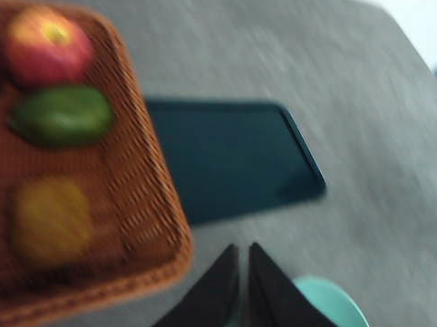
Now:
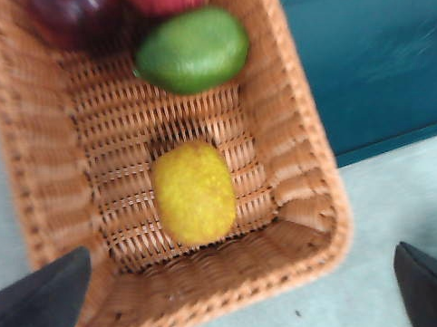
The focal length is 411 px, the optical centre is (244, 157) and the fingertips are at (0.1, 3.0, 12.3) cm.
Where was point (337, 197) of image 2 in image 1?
[182, 225]
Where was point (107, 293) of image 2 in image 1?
out of view
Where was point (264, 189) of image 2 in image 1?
[116, 237]
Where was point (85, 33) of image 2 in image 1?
out of view
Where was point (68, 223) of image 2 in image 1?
out of view
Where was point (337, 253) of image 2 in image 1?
[180, 270]
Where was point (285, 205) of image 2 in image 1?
[134, 248]
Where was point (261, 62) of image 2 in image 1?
[122, 129]
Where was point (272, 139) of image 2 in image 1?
[127, 191]
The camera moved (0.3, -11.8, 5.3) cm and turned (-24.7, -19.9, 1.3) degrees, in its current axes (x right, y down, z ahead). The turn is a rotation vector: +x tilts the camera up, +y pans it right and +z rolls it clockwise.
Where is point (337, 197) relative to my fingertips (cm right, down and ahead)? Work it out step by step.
Same point in image 1: (182, 225)
Lens distortion: small
With the camera's turn undone = (182, 225) rotated by (24.7, 19.9, -1.3) degrees = (328, 42)
Shift in y = 42 - 197 = -155 px
Pixels from centre = 42 - 157 = -115 px
Depth = (focal length * move down - pixels from centre * move ahead) / shift = (411 * (-11.8) - (-115) * 5.3) / (-155) = (-4849.8 - (-609.5)) / (-155) = -4240.3 / (-155) = 27.4 cm
Right of the camera = (x - centre x) * depth / focal length = (337 - 244) * 27.4 / 411 = 6.2 cm
Down from the camera = (y - centre y) * depth / focal length = (197 - 157) * 27.4 / 411 = 2.7 cm
From the fingertips = (right, down, depth) - fingertips = (6.2, 2.7, 27.4) - (0.1, 3.0, 12.3) = (6.1, -0.3, 15.1) cm
Is that point where the fingertips would close? no
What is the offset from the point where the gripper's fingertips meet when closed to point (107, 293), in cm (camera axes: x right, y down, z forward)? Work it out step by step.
Same point in image 1: out of view, so can't triangulate
Estimated depth ≈ 27.0 cm
Right of the camera = (x - centre x) * depth / focal length = (107 - 244) * 27.0 / 411 = -9.0 cm
Down from the camera = (y - centre y) * depth / focal length = (293 - 157) * 27.0 / 411 = 8.9 cm
From the fingertips = (right, down, depth) - fingertips = (-9.0, 8.9, 27.0) - (0.1, 3.0, 12.3) = (-9.1, 5.9, 14.7) cm
Is that point where the fingertips would close? no
